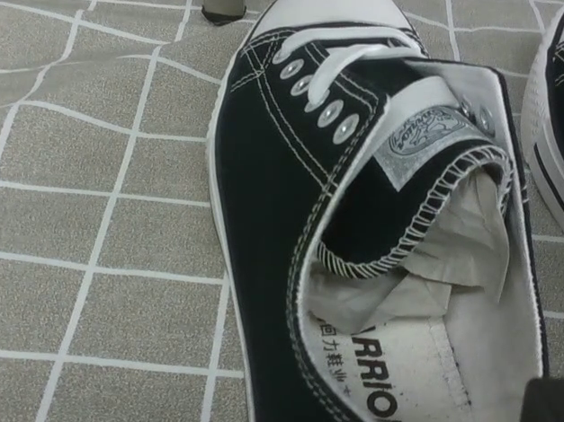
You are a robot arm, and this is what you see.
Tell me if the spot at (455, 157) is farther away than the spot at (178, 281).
No
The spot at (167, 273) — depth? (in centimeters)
28.5
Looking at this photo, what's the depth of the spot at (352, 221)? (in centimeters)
22.5
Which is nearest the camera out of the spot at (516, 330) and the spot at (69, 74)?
spot at (516, 330)
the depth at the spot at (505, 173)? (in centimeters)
20.7
